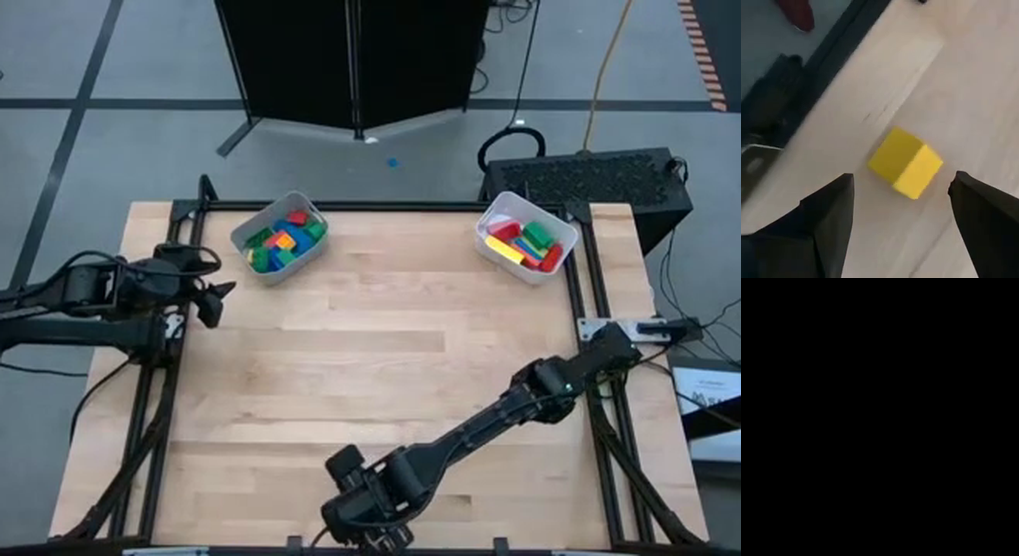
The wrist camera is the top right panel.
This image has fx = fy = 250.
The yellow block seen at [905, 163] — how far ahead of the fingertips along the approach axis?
3.4 cm.

